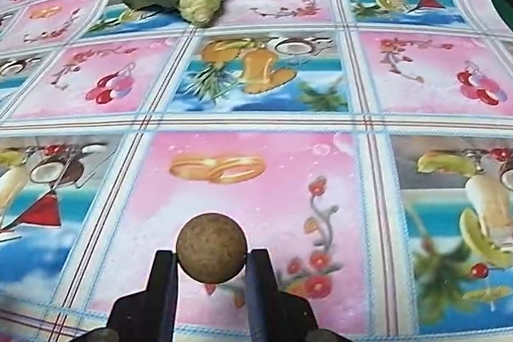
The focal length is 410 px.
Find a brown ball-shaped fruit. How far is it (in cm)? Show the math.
Position in the image: (211, 240)
Opposite edges: (200, 214), (223, 283)
Span in pixels = √((223 - 200)² + (283 - 214)²) = 73 px
True span ≈ 2.2 cm
Distance from the camera = focal length · true span / span in pixels = 410 · 2.2 / 73 = 12.4 cm
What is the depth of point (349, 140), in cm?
22.5
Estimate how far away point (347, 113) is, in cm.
24.4
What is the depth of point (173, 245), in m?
0.190
